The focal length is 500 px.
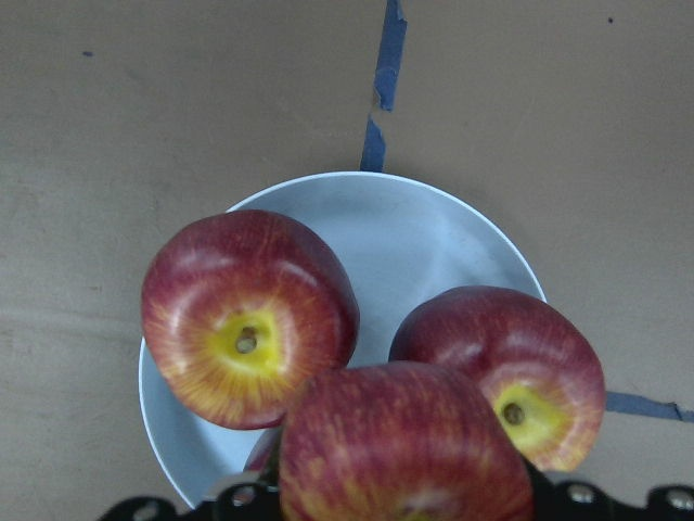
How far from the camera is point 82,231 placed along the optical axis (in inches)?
8.68

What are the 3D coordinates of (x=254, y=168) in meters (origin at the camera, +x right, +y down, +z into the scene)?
(-0.044, -0.039, 0.220)

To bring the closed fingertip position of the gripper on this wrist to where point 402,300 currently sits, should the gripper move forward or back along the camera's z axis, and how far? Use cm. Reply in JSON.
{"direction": "forward", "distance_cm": 6.8}

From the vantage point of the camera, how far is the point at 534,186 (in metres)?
0.227

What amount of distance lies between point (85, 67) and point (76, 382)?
0.140 meters

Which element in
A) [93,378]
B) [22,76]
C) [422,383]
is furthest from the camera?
[93,378]

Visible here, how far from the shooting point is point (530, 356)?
6.67 inches

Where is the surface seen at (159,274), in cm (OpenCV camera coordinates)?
(-6.3, 0.6, 16.3)

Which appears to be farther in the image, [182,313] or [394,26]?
[394,26]

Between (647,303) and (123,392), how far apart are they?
0.251 meters

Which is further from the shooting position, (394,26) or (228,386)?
(394,26)

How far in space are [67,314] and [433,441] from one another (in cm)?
18.7

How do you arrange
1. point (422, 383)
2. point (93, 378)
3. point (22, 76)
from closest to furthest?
point (422, 383), point (22, 76), point (93, 378)

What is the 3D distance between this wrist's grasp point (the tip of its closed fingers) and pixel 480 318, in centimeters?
5.4

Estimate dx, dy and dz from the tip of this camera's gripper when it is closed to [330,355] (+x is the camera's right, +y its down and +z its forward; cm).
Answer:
(-1.9, -2.7, 0.7)

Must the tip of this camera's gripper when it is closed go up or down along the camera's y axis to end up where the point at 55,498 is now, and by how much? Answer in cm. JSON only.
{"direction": "down", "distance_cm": 5.6}

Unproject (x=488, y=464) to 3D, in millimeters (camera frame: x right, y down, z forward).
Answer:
(30, 46, 111)

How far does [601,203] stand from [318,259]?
0.142 m

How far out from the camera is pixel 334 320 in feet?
0.542

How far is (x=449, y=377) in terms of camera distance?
0.427ft

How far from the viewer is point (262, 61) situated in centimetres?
21.4

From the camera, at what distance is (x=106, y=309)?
22.6cm

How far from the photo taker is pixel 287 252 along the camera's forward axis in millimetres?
165

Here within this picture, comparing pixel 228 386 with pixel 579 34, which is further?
pixel 579 34

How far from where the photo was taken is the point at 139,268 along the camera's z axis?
0.224m

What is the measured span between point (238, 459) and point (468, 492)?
15.3 cm

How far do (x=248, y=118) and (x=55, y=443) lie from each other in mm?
176
